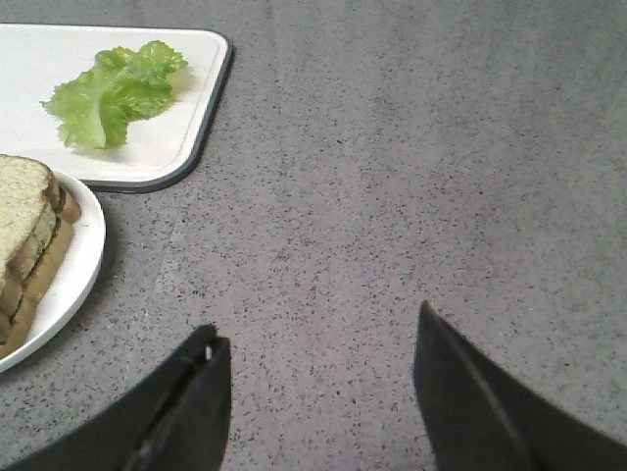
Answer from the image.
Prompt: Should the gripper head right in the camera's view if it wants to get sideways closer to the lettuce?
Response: no

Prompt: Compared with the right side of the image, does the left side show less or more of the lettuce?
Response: more

